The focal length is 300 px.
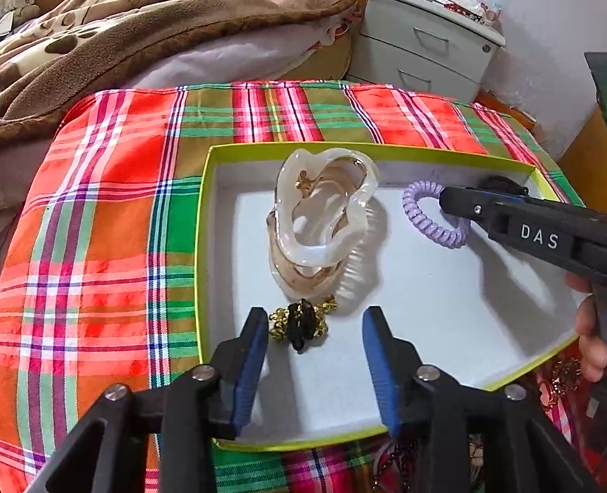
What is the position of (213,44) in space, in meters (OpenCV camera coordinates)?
(-0.140, -0.305, 0.370)

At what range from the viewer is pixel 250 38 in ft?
1.341

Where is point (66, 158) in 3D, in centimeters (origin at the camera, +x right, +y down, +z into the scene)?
(-18.9, -6.8, 17.7)

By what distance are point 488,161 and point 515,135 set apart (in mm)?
183

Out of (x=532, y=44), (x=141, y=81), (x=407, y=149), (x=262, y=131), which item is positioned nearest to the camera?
(x=407, y=149)

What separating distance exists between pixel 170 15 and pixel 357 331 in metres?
0.503

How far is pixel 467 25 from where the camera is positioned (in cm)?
54.0

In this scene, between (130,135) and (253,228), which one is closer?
(253,228)

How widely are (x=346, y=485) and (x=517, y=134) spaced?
16.92 inches

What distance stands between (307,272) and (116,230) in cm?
11.4

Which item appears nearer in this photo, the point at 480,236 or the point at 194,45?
the point at 480,236

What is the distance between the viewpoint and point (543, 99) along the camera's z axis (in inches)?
33.79

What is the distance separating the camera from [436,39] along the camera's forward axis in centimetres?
61.2

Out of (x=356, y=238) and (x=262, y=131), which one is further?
(x=262, y=131)

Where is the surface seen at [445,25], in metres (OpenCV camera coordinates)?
(0.369, -0.581, 0.569)

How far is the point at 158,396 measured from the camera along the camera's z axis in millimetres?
74

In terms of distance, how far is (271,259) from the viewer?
0.463 feet

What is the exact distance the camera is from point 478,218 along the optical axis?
15.2 centimetres

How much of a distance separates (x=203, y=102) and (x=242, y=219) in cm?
13.1

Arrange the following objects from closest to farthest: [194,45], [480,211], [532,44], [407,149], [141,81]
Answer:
1. [480,211]
2. [407,149]
3. [141,81]
4. [194,45]
5. [532,44]

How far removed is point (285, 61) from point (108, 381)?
1.907 ft

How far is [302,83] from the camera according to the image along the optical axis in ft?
0.871

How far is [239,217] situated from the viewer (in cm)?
17.1
